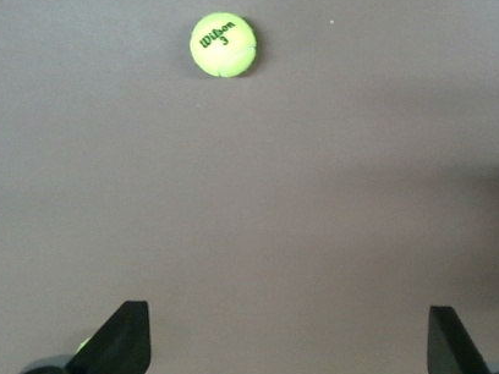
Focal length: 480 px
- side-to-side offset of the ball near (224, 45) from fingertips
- left by 8.8 centimetres
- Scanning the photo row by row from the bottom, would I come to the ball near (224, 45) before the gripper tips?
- no
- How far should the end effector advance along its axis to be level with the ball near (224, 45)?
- 33.7 centimetres
